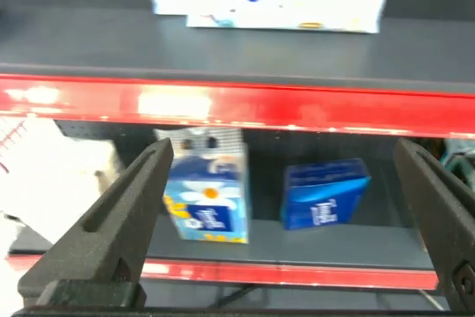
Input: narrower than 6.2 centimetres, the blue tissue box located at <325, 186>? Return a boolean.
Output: False
